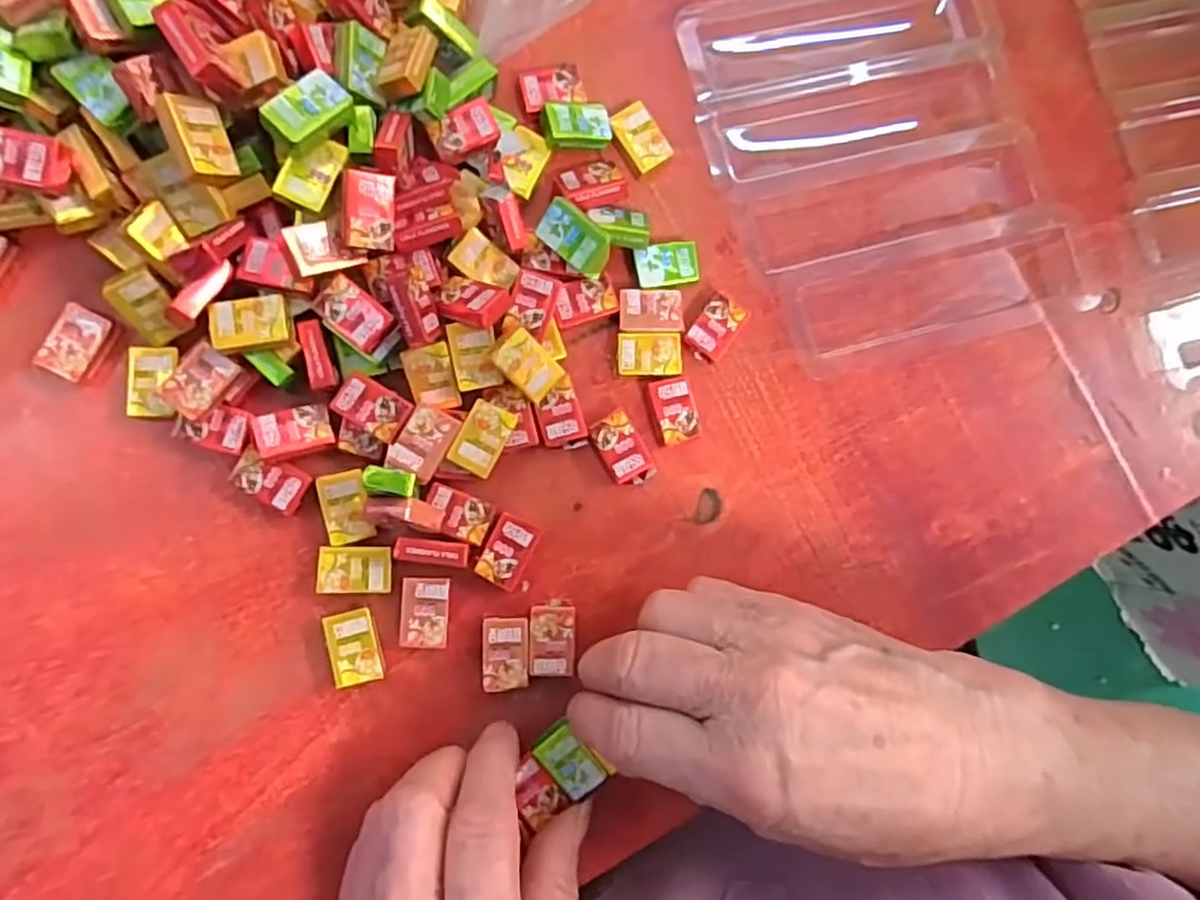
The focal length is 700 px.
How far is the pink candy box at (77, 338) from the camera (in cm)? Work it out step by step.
Edge pixels: (91, 310), (57, 377)
Actual size ≈ 2.7 cm
Apparent size = sqrt((91 - 57)^2 + (377 - 310)^2) = 75 px
Distance from the camera = focal length * actual size / apparent size = 700 * 2.7 / 75 = 25.2 cm
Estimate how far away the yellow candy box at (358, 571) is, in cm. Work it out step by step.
Edge pixels: (316, 570), (392, 571)
Actual size ≈ 2.7 cm
Apparent size = sqrt((392 - 316)^2 + (571 - 570)^2) = 76 px
Distance from the camera = focal length * actual size / apparent size = 700 * 2.7 / 76 = 24.9 cm
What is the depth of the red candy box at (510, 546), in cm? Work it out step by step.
Edge pixels: (522, 520), (491, 583)
Actual size ≈ 2.6 cm
Apparent size = sqrt((522 - 491)^2 + (583 - 520)^2) = 70 px
Distance from the camera = focal length * actual size / apparent size = 700 * 2.6 / 70 = 26.0 cm
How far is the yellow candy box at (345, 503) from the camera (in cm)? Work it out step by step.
Edge pixels: (337, 473), (354, 544)
Actual size ≈ 2.6 cm
Apparent size = sqrt((354 - 337)^2 + (544 - 473)^2) = 73 px
Distance from the camera = focal length * actual size / apparent size = 700 * 2.6 / 73 = 24.9 cm
